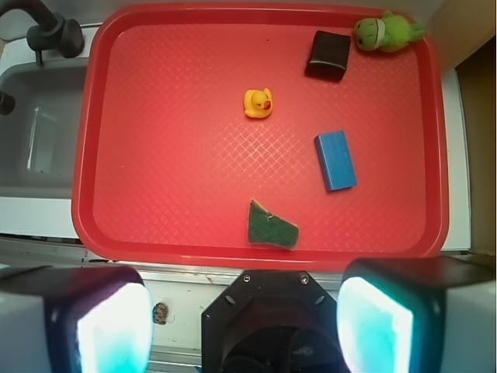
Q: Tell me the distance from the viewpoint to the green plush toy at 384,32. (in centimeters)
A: 26.1 centimeters or so.
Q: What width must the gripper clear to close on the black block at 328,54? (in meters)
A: Close to 0.040 meters.
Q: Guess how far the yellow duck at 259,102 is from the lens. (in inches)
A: Roughly 10.7 inches from the viewpoint.
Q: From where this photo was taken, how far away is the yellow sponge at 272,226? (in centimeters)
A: I'd say 24.6 centimeters.
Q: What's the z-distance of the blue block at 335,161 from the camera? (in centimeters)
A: Estimated at 26.5 centimeters.
